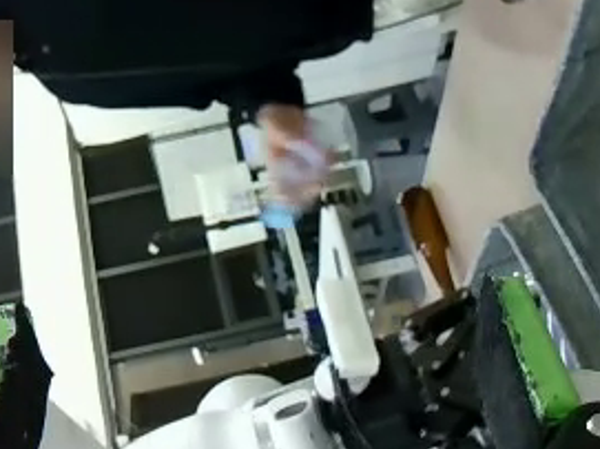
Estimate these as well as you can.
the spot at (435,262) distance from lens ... 1.3 metres.
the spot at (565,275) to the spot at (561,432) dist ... 0.7 metres.
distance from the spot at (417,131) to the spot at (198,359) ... 2.7 metres.
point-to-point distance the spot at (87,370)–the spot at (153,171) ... 1.6 metres.
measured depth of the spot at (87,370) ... 5.3 metres.
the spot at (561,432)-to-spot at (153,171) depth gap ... 5.9 metres.
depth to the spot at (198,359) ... 5.7 metres.
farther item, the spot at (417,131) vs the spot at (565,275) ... The spot at (417,131).
